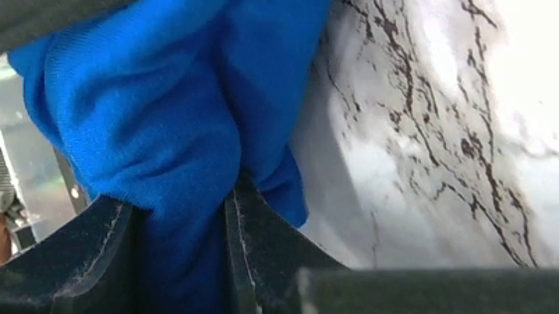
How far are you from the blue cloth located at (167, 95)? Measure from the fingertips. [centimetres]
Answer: roughly 4.4 cm
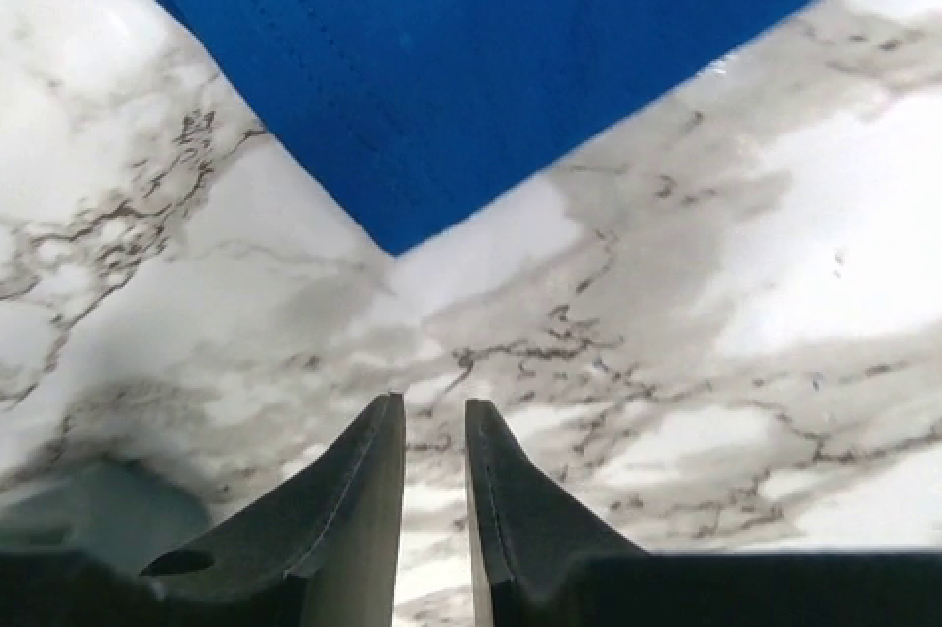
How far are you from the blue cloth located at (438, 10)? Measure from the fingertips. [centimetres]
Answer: roughly 7.3 cm
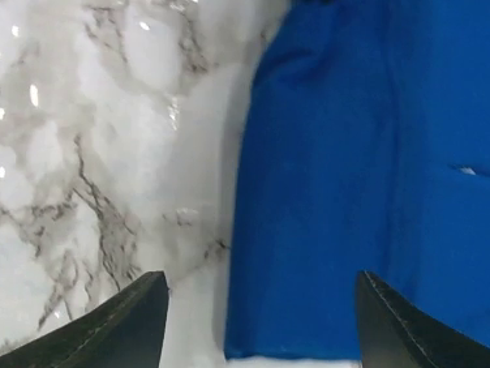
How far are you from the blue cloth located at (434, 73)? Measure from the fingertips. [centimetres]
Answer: roughly 19.6 cm
